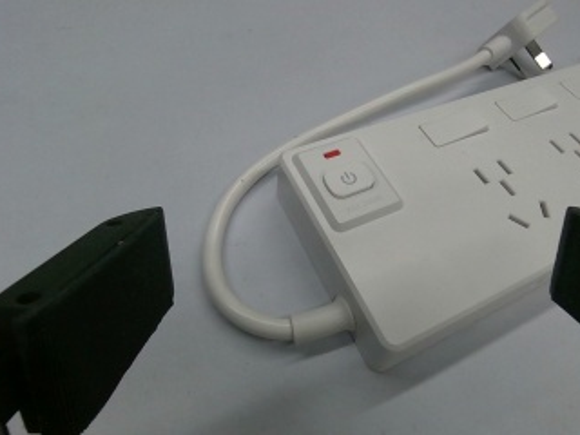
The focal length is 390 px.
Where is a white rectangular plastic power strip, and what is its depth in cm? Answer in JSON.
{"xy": [426, 198], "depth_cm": 15.0}
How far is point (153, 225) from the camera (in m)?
0.083
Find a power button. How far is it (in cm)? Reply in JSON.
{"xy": [350, 178], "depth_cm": 14.8}
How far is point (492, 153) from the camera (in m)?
0.167
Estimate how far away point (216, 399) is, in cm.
12.8
